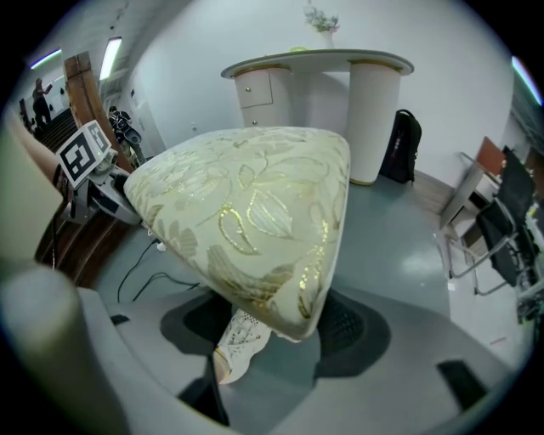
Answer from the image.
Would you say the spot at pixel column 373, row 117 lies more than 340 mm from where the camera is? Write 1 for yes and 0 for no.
1
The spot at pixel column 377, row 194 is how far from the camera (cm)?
70.2 cm
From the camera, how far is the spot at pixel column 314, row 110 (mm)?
939 mm
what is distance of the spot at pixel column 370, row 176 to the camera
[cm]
71.6 cm
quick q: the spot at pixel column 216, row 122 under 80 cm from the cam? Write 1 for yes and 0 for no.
0
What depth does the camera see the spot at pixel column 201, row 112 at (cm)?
128.6 cm
